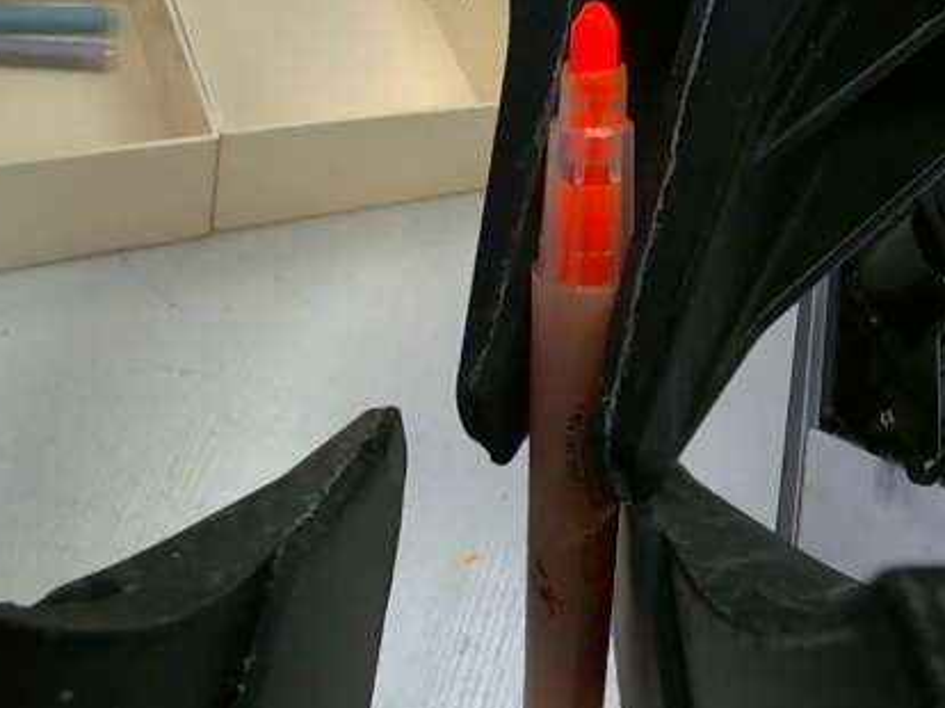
So is the orange highlighter left of the fingers, or right of them?
Answer:
Pretty sure it's right.
